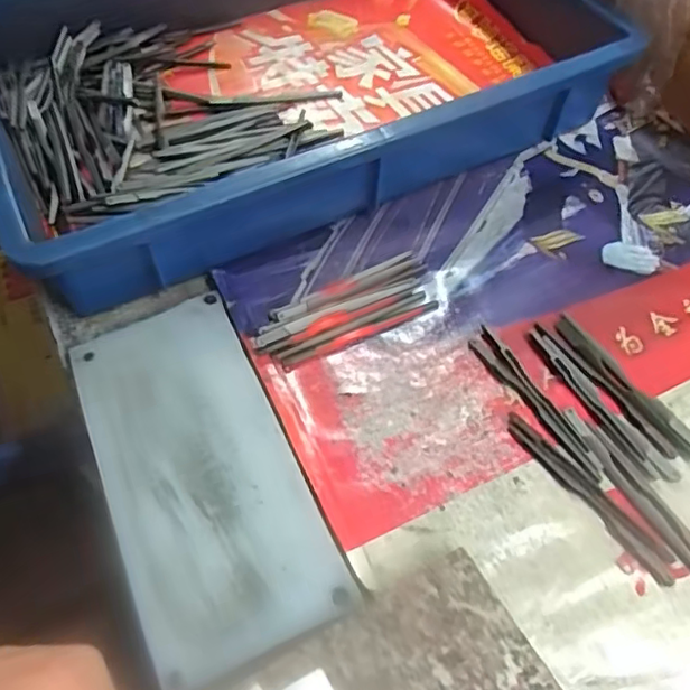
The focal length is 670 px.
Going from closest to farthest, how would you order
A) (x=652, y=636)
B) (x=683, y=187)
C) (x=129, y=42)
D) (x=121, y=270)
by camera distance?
1. (x=652, y=636)
2. (x=121, y=270)
3. (x=683, y=187)
4. (x=129, y=42)

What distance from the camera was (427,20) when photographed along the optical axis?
0.581 metres

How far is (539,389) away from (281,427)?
0.485 feet

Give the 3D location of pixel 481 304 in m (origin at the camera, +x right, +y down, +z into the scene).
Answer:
(0.085, -0.026, 0.417)

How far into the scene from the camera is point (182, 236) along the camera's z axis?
40.1 cm

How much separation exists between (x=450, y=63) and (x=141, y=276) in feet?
1.063

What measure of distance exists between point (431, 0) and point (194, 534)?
0.508 metres

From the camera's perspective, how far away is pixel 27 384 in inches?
23.49

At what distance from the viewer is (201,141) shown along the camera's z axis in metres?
0.476

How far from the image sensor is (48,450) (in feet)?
1.587

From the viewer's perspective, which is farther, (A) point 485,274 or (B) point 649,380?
(A) point 485,274

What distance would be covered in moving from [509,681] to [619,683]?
0.194 feet

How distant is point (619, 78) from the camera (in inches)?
19.70

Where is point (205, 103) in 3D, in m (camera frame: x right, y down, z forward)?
(-0.108, -0.188, 0.509)

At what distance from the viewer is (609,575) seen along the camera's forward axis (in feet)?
1.079

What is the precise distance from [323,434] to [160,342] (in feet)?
0.370

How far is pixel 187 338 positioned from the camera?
0.397m

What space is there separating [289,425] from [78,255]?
14.3 centimetres

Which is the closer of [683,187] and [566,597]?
[566,597]

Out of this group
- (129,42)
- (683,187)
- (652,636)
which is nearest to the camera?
(652,636)

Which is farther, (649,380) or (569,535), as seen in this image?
(649,380)

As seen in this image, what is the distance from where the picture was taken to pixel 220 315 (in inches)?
15.96

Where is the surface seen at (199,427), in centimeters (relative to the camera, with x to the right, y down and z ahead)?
(-7.8, 4.4, 36.4)
